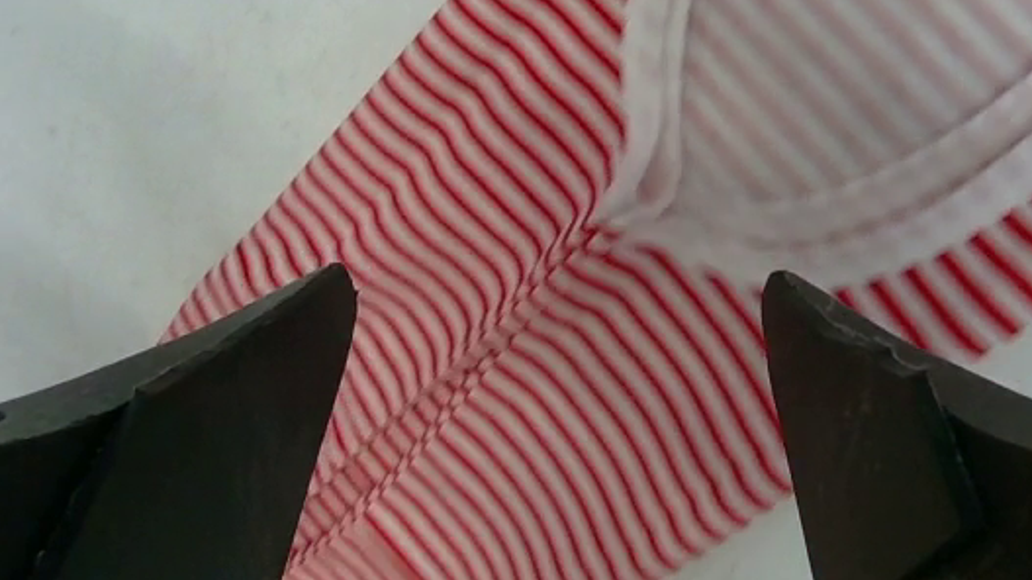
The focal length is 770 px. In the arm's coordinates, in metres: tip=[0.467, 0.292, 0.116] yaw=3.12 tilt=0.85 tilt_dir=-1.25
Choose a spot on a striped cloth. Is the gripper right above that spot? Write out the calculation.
Striped cloth: at (794, 30)
Where the gripper would land: (679, 228)
Offset right in the image ≈ 0.033 m
Offset up in the image ≈ 0.060 m
Image right, in the arm's axes = (cos(yaw), sin(yaw)) = (cos(3.12), sin(3.12)) = (-1.000, 0.022)
Image up, in the arm's axes = (-sin(yaw), cos(yaw)) = (-0.022, -1.000)
Move = offset right × image right + offset up × image up = 0.033 × (-1.000, 0.022) + 0.060 × (-0.022, -1.000) = (-0.034, -0.059) m
Target = tip + move = (0.467, 0.292) + (-0.034, -0.059) = (0.433, 0.233) m
Distance to move = √((-0.034)² + (-0.059)²) = 0.068 m
Lined up (within 0.02 m)? 0.068 ≥ 0.02, so no
